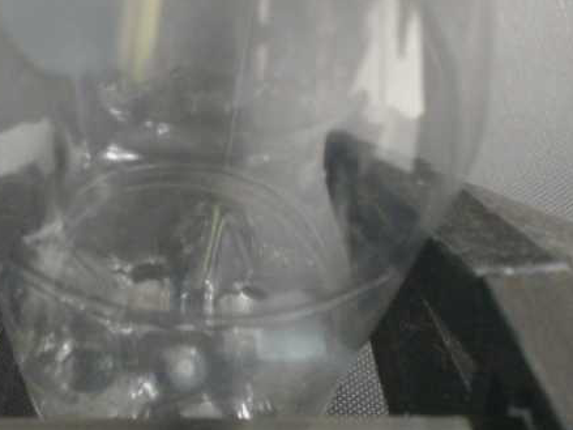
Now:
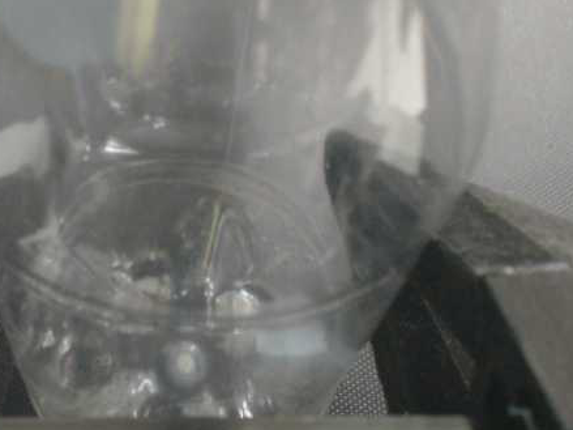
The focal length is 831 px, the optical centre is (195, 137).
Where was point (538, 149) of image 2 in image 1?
[538, 152]
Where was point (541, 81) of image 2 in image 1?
[540, 85]
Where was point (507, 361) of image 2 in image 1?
on the gripper
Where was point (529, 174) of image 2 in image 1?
[530, 177]
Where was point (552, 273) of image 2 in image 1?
on the gripper
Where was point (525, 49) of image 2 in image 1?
[524, 53]
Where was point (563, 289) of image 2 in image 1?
on the gripper
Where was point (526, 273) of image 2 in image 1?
on the gripper
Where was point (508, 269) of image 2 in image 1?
on the gripper
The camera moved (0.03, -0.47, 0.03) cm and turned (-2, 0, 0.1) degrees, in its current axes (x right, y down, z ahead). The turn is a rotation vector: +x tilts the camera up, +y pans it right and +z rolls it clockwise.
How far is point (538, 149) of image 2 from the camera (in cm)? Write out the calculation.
Same point in image 1: (538, 152)
Lens distortion: small
Corrected for the turn = (538, 152) rotated by (2, 0, -0.1) degrees = (538, 122)
Parallax in y = 122 - 149 = -27 px
Pixels from centre = 122 - 137 = -15 px
Depth = (focal length * move down - pixels from centre * move ahead) / parallax = (831 * (-0.47) - (-15) * 0.03) / (-27) = (-390.57 - (-0.45)) / (-27) = -390.12 / (-27) = 14.4 cm
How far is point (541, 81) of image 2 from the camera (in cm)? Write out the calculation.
Same point in image 1: (540, 85)
Lens distortion: small
Corrected for the turn = (540, 85) rotated by (2, 0, -0.1) degrees = (541, 55)
Parallax in y = 55 - 81 = -26 px
Pixels from centre = 55 - 137 = -82 px
Depth = (focal length * move down - pixels from centre * move ahead) / parallax = (831 * (-0.47) - (-82) * 0.03) / (-26) = (-390.57 - (-2.46)) / (-26) = -388.11 / (-26) = 14.9 cm
